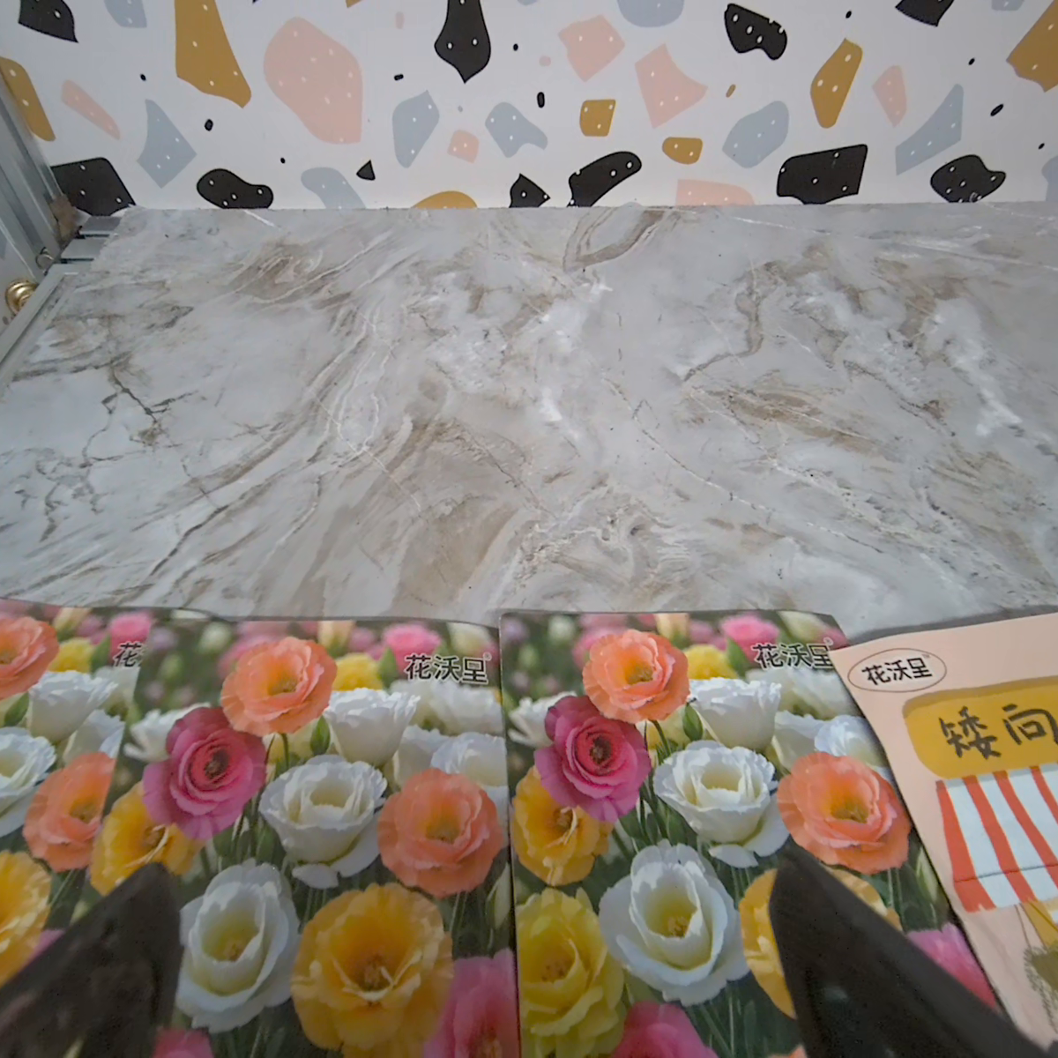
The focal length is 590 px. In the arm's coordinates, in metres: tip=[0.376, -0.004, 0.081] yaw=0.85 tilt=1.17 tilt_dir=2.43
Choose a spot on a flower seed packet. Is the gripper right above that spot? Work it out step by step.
Flower seed packet: at (696, 755)
Spot straight below the gripper: (480, 955)
Gap right in the image ≈ 0.064 m
Gap up in the image ≈ 0.047 m
Image right, in the arm's axes = (cos(yaw), sin(yaw)) = (cos(0.85), sin(0.85)) = (0.660, 0.751)
Image up, in the arm's axes = (-sin(yaw), cos(yaw)) = (-0.751, 0.660)
Move = gap right * image right + gap up * image up = 0.064 * (0.660, 0.751) + 0.047 * (-0.751, 0.660) = (0.007, 0.079) m
New position = tip + move = (0.376, -0.004) + (0.007, 0.079) = (0.383, 0.075) m
Distance to move = sqrt(0.007^2 + 0.079^2) = 0.079 m
Lined up (within 0.02 m)? 0.079 >= 0.02, so no
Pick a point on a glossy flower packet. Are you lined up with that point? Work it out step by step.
Glossy flower packet: at (49, 747)
Spot straight below the gripper: (480, 955)
Gap right in the image ≈ -0.130 m
Gap up in the image ≈ 0.050 m
Image right, in the arm's axes = (cos(yaw), sin(yaw)) = (cos(0.85), sin(0.85)) = (0.660, 0.751)
Image up, in the arm's axes = (-sin(yaw), cos(yaw)) = (-0.751, 0.660)
Move = gap right * image right + gap up * image up = -0.130 * (0.660, 0.751) + 0.050 * (-0.751, 0.660) = (-0.123, -0.065) m
New position = tip + move = (0.376, -0.004) + (-0.123, -0.065) = (0.253, -0.069) m
Distance to move = sqrt((-0.123)^2 + (-0.065)^2) = 0.139 m
Lined up (within 0.02 m)? 0.139 >= 0.02, so no
